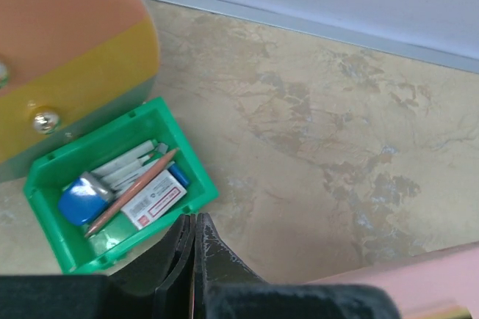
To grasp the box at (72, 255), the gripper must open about 0.118 metres.
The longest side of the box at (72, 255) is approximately 0.180 metres.
